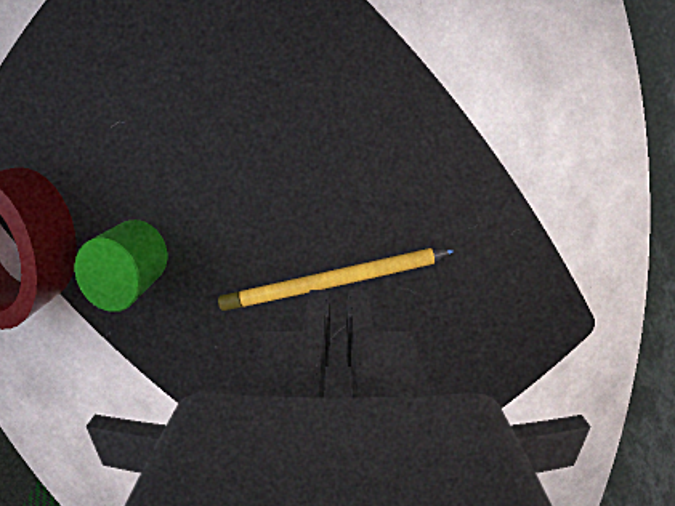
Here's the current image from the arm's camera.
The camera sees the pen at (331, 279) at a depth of 23.8 cm.
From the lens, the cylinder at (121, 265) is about 19.1 cm away.
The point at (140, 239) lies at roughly 20.8 cm from the camera.
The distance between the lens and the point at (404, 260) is 23.7 cm.
